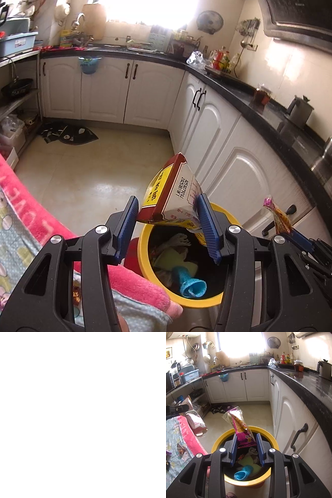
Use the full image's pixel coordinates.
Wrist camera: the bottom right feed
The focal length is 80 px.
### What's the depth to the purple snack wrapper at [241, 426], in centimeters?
Roughly 12.1 centimeters from the viewpoint.

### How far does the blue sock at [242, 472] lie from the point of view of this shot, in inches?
About 9.9 inches from the camera.

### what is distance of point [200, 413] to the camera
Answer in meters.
The depth is 1.262 meters.

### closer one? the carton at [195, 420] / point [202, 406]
The carton at [195, 420], by the look of it.

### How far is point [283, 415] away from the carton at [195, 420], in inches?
Just about 17.1 inches.

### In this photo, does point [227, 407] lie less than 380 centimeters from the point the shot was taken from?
Yes

